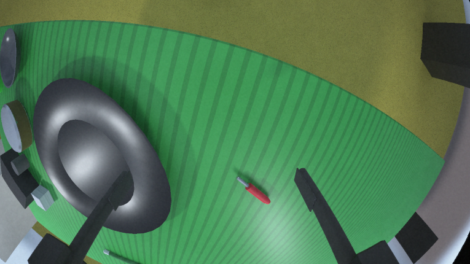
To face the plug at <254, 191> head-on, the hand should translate 4.2 cm to the right and 6.0 cm down.
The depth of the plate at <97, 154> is 16.1 cm.
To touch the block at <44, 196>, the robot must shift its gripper 33.9 cm to the left, 14.2 cm down and 3.7 cm forward.
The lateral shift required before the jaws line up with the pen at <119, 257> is 22.1 cm to the left.
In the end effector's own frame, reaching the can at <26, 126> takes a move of 29.2 cm to the left, 0.7 cm up and 4.5 cm forward.
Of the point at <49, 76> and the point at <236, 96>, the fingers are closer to the point at <236, 96>.
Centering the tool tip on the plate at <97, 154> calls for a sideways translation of 13.5 cm to the left.
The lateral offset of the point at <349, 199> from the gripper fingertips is 20.7 cm to the right.
